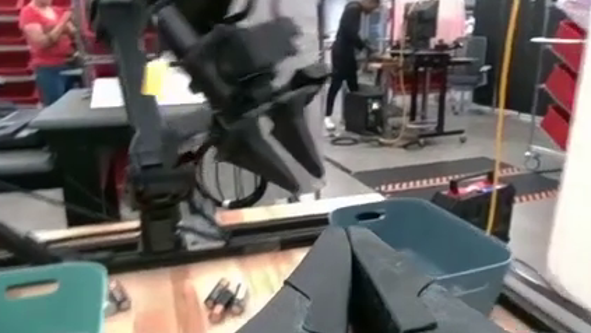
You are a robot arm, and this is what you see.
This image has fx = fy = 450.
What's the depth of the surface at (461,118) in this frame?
roughly 5.62 metres
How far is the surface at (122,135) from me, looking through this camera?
roughly 0.91 metres
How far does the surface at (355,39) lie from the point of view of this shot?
roughly 4.47 metres
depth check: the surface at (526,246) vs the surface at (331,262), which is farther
the surface at (526,246)
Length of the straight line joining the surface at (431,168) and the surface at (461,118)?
roughly 2.01 metres
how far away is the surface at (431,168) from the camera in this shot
roughly 3.94 metres
